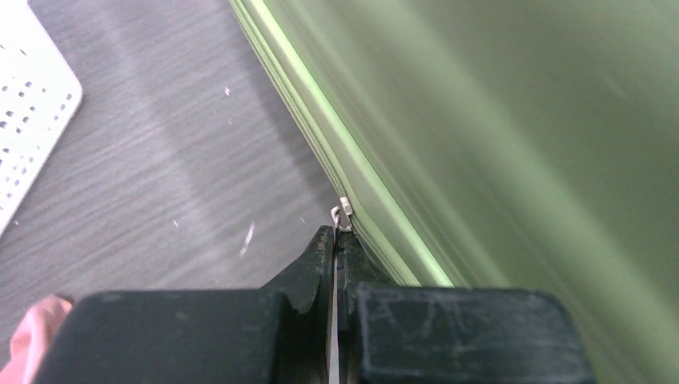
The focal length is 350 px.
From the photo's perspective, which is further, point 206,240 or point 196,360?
point 206,240

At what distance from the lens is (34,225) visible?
0.256 m

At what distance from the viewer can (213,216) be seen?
0.256 metres

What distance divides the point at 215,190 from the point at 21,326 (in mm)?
149

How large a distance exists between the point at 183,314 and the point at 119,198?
27.4 cm

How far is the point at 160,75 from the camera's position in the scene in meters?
0.286

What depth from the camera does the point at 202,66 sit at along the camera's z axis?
288 mm

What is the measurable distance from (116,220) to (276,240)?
0.401 feet

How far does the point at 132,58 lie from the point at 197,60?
0.056m

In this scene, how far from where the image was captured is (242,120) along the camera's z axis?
275 millimetres

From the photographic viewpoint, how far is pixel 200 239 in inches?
9.92

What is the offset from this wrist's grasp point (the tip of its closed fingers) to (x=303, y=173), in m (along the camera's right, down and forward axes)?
(-0.025, -0.034, 0.114)

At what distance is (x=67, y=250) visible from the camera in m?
0.252

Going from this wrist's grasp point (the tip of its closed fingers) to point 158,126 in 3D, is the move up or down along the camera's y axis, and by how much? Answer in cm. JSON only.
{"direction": "up", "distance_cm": 7.3}

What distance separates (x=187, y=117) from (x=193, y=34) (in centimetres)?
7.8

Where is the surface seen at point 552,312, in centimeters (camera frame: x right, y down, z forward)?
(2.0, 1.1, 3.3)

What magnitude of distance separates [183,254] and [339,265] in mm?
188

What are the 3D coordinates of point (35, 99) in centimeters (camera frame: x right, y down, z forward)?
(-20.5, -6.4, 23.2)

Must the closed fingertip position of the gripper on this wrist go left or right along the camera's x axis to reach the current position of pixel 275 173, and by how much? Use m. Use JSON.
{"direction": "left", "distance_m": 0.046}

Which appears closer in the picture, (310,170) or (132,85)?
(310,170)

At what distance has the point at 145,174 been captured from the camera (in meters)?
0.265

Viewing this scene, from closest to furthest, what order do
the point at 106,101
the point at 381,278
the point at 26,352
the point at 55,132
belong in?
the point at 381,278 < the point at 26,352 < the point at 55,132 < the point at 106,101

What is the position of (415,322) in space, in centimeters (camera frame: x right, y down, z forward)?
(0.7, 1.2, 3.2)

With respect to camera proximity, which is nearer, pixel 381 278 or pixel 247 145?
pixel 381 278

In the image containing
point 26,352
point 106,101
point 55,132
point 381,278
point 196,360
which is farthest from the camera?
point 106,101

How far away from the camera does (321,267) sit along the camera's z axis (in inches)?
3.81

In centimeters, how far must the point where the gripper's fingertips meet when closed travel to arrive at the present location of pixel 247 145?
14.9
